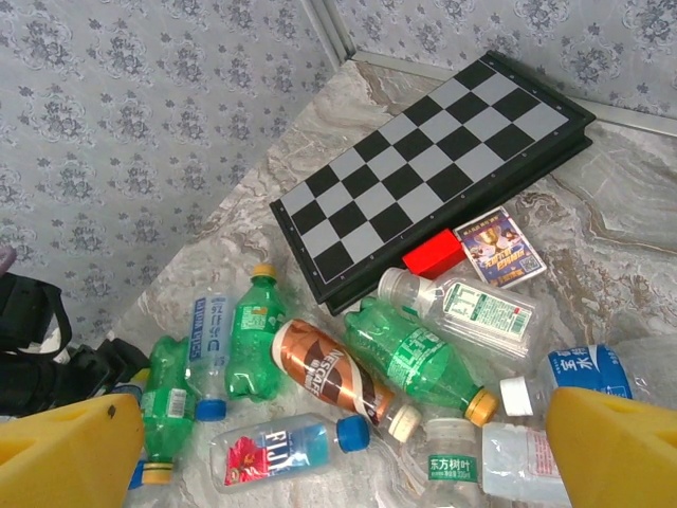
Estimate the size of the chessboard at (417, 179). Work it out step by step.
Actual size ≈ 35.4 cm
Endpoints: (297, 260), (551, 90)
Size in the image = sqrt((551 - 297)^2 + (260 - 90)^2) = 306 px
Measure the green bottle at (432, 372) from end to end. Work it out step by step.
Actual size ≈ 16.0 cm
Endpoints: (346, 316), (494, 412)
Size in the image = sqrt((494 - 346)^2 + (412 - 316)^2) = 176 px
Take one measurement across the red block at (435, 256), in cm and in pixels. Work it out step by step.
Actual size ≈ 5.9 cm
Endpoints: (411, 272), (458, 241)
Size in the image = sqrt((458 - 411)^2 + (272 - 241)^2) = 56 px
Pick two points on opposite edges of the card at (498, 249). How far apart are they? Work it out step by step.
Actual size ≈ 5.8 cm
Endpoints: (474, 265), (522, 235)
Size in the image = sqrt((522 - 474)^2 + (265 - 235)^2) = 57 px
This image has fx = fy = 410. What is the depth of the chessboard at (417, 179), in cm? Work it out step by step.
Distance = focal length * actual size / size in the image = 410 * 35.4 / 306 = 47.4 cm
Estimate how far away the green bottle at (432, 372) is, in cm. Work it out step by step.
Distance = focal length * actual size / size in the image = 410 * 16.0 / 176 = 37.3 cm
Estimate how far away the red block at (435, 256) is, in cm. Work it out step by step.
Distance = focal length * actual size / size in the image = 410 * 5.9 / 56 = 43.2 cm
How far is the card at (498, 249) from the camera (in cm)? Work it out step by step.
Distance = focal length * actual size / size in the image = 410 * 5.8 / 57 = 41.7 cm
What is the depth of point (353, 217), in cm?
49.7
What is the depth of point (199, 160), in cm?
68.1
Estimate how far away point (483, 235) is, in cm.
44.3
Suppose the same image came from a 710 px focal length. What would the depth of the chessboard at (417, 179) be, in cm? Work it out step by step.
Distance = focal length * actual size / size in the image = 710 * 35.4 / 306 = 82.1 cm
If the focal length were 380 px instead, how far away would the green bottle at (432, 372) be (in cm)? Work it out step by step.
Distance = focal length * actual size / size in the image = 380 * 16.0 / 176 = 34.5 cm
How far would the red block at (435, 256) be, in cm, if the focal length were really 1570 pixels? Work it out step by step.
Distance = focal length * actual size / size in the image = 1570 * 5.9 / 56 = 165.4 cm
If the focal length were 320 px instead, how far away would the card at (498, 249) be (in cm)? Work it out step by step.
Distance = focal length * actual size / size in the image = 320 * 5.8 / 57 = 32.6 cm
